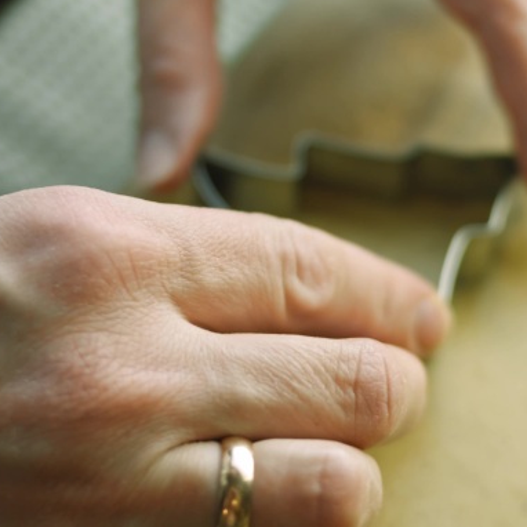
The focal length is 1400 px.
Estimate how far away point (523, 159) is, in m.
0.408
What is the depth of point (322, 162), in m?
0.419
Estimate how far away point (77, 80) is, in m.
0.509
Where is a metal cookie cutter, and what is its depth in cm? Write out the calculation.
Location: (373, 184)
Opposite edges: (196, 164), (513, 209)
Size in pixels = √((513 - 196)² + (209 - 164)²) = 320 px
True size ≈ 9.5 cm
Distance = focal length × true size / size in pixels = 1400 × 9.5 / 320 = 41.6 cm
